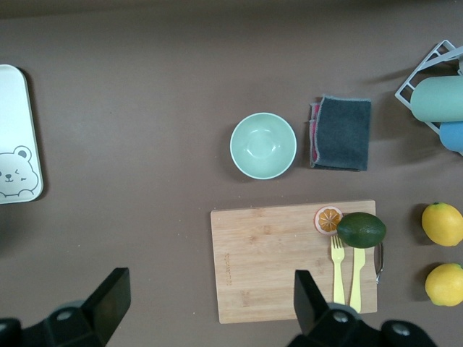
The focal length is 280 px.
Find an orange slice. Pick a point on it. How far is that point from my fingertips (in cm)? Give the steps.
Where the fingertips would meet: pixel (214, 276), depth ≈ 16.4 cm
Orange slice: pixel (328, 216), depth ≈ 54.9 cm
Ahead = object depth − fingertip depth = 54.9 − 16.4 = 38.5 cm
Right of the fingertips ≈ 19.8 cm
Down from the fingertips ≈ 2.3 cm
Total distance = √(ahead² + right² + down²) = √(38.5² + 19.8² + 2.3²) = 43.4 cm
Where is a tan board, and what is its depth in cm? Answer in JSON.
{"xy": [262, 243], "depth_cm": 55.8}
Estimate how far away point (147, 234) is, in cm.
57.2
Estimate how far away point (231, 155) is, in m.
0.507
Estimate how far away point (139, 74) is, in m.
0.542
